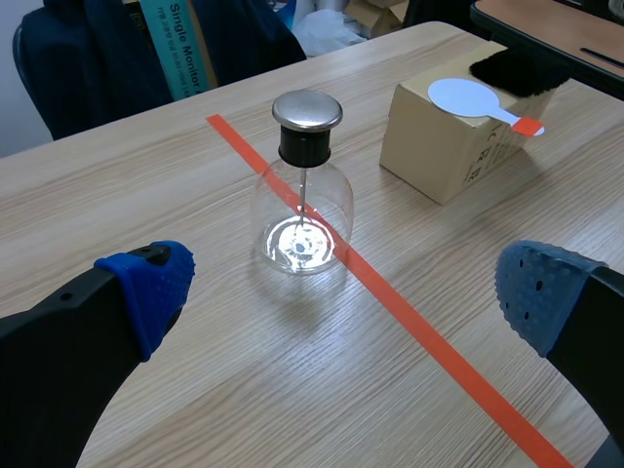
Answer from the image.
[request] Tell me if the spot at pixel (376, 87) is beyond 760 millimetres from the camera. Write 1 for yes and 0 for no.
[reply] 0
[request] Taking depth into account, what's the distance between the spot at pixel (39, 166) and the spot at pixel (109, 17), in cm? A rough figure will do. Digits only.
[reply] 22
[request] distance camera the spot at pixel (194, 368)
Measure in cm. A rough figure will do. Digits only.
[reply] 30
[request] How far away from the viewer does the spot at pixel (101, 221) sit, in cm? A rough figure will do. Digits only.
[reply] 40
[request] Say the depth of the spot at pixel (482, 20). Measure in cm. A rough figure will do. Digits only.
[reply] 77
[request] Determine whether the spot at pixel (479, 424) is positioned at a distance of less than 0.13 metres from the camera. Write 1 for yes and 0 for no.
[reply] 0
